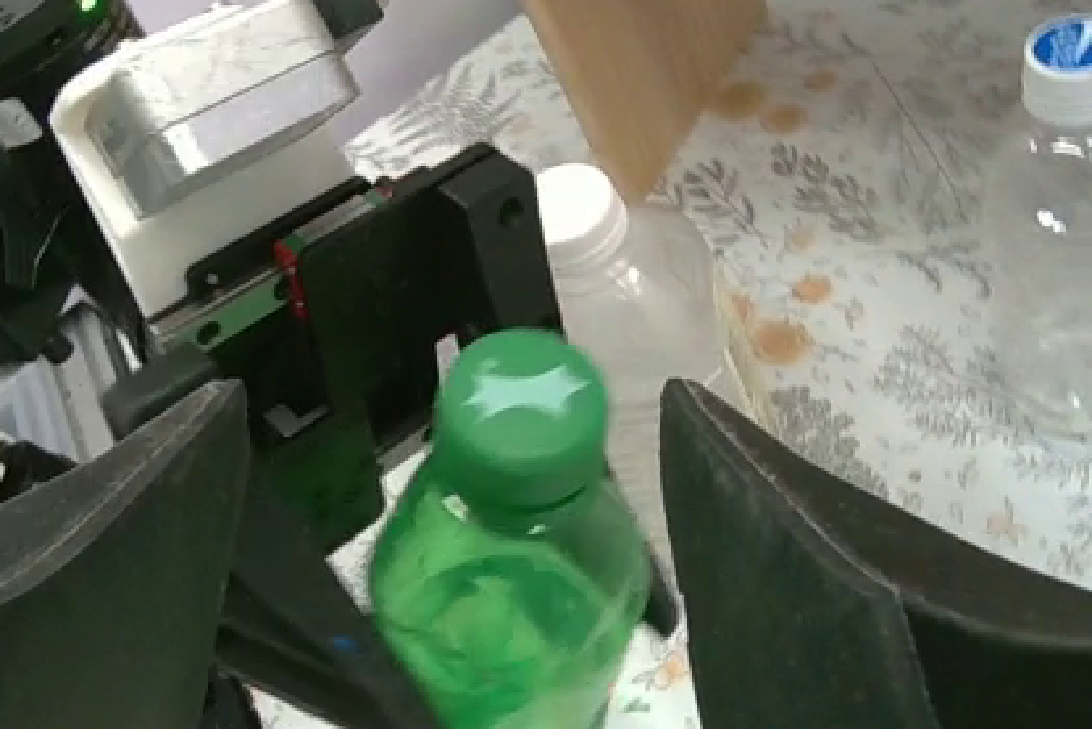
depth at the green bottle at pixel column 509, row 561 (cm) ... 20
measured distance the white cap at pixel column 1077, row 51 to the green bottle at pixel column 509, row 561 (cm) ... 27
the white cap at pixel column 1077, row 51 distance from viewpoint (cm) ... 34
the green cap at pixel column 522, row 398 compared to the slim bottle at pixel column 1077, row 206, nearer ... green cap
